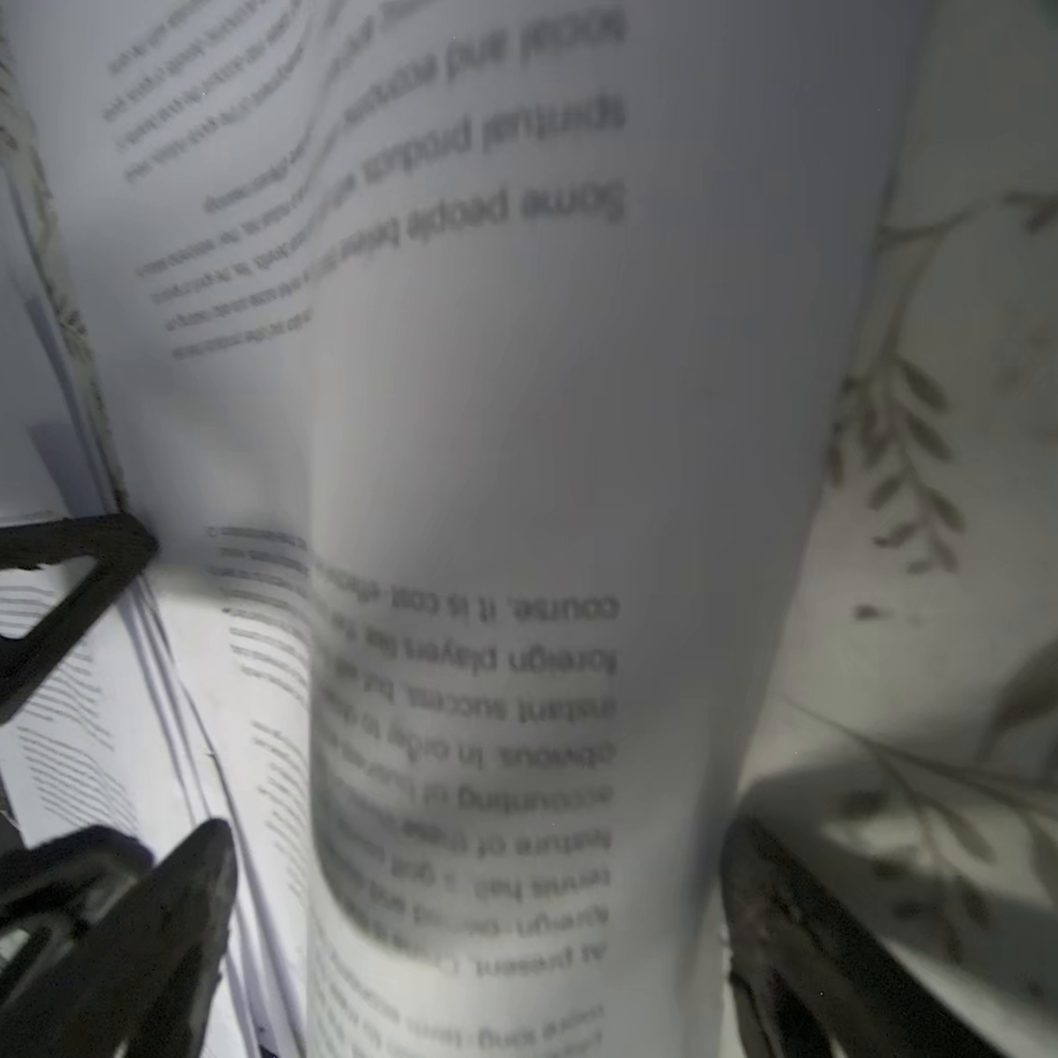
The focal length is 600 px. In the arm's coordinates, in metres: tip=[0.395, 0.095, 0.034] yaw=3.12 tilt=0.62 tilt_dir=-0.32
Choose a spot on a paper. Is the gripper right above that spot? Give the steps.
Paper: at (472, 251)
Spot straight below the gripper: (474, 854)
Error right in the picture: about 0.003 m
Error up in the picture: about 0.082 m
Picture right, in the arm's axes = (cos(yaw), sin(yaw)) = (cos(3.12), sin(3.12)) = (-1.000, 0.022)
Picture up, in the arm's axes = (-sin(yaw), cos(yaw)) = (-0.022, -1.000)
Move = error right * picture right + error up * picture up = 0.003 * (-1.000, 0.022) + 0.082 * (-0.022, -1.000) = (-0.005, -0.082) m
New position = tip + move = (0.395, 0.095) + (-0.005, -0.082) = (0.390, 0.013) m
Length of the move = sqrt((-0.005)^2 + (-0.082)^2) = 0.082 m
Lined up (within 0.02 m)? 0.082 >= 0.02, so no
